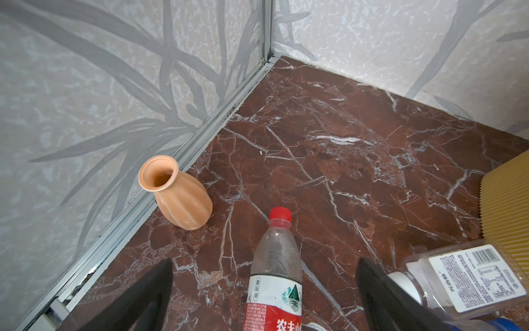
Was the camera aimed too far left to have the terracotta vase centred?
Options: yes | no
-> no
Would a gripper entering from the right border of the photo reach the terracotta vase sooner than one entering from the left border?
Options: no | yes
-> no
